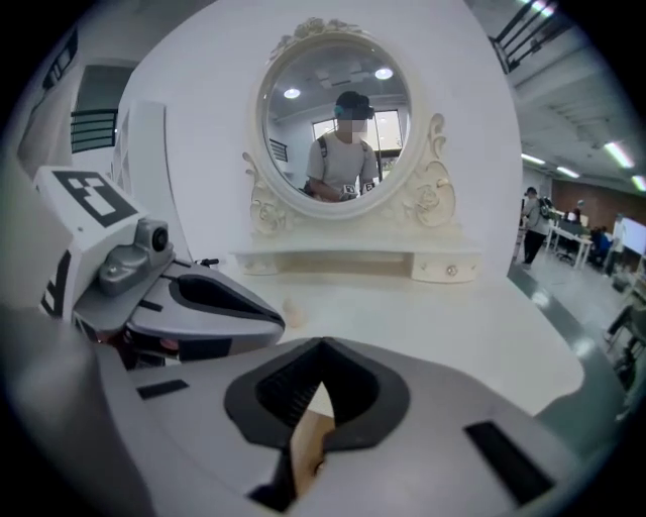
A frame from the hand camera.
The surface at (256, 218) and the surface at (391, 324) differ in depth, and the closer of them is the surface at (391, 324).
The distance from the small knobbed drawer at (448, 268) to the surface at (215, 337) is 40.2 centimeters.
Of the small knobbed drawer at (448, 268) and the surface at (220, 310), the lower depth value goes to the surface at (220, 310).
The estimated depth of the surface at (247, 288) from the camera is 41.3 centimeters.
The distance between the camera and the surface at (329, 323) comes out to 25.9 centimeters.
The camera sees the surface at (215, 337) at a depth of 6.9 centimeters.
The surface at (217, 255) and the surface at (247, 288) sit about 48.1 centimeters from each other.
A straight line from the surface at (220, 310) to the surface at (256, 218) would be 50.2 centimeters long.
